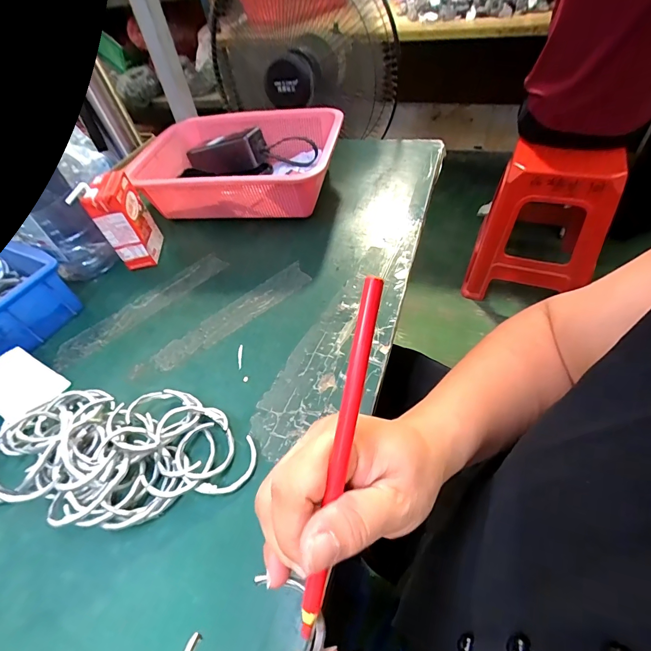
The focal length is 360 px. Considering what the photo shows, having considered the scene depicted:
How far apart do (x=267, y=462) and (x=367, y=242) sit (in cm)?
29.7

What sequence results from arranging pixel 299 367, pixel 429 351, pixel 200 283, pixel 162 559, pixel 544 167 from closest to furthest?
pixel 162 559 → pixel 299 367 → pixel 200 283 → pixel 544 167 → pixel 429 351

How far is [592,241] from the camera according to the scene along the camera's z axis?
3.650 feet

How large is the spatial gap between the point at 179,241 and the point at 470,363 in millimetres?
440

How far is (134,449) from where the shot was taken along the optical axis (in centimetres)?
29.6

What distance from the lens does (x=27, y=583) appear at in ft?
0.89

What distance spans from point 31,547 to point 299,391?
0.799ft

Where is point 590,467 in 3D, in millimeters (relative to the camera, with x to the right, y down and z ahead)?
(121, 65, 166)

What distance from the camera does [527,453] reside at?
0.697 ft

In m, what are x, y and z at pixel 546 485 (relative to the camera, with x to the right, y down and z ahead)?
(0.112, 0.081, 0.185)

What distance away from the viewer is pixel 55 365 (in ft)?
1.34

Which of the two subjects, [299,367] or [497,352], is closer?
[497,352]

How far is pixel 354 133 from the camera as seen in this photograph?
730 millimetres

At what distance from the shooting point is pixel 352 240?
1.589 ft

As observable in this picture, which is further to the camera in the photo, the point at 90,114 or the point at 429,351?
the point at 429,351

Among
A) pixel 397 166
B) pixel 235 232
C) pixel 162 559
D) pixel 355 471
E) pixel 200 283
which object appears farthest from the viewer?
pixel 397 166

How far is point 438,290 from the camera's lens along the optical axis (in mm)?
1387

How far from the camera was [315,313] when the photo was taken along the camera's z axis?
1.338 feet

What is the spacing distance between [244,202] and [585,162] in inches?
41.06

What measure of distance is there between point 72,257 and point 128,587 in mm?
407

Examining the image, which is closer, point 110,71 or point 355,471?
point 355,471

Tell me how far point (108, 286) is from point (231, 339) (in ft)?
0.73

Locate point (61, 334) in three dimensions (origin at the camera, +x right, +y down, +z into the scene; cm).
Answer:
(-32.2, 1.1, 44.4)
